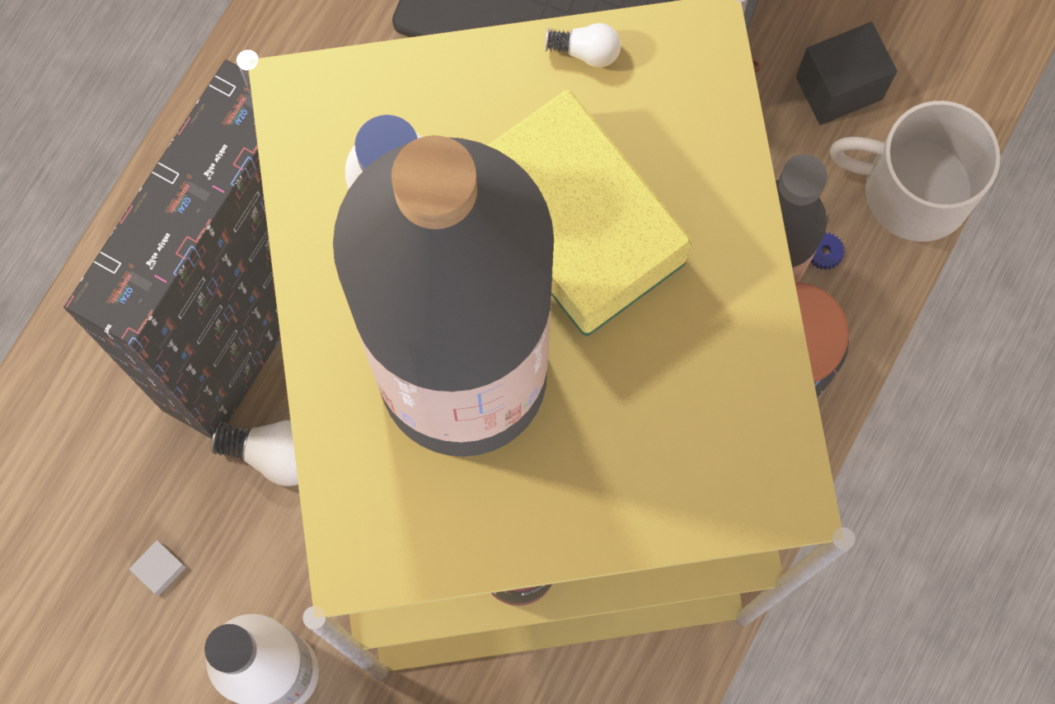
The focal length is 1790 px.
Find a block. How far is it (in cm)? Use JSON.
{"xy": [157, 568], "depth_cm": 133.3}
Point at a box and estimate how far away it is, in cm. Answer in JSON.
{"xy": [191, 268], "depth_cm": 110.5}
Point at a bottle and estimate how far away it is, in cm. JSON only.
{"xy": [260, 662], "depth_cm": 114.5}
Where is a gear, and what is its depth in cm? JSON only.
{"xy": [833, 252], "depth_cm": 140.0}
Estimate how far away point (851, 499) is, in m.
2.111
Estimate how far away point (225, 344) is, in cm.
125.8
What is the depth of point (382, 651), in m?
1.327
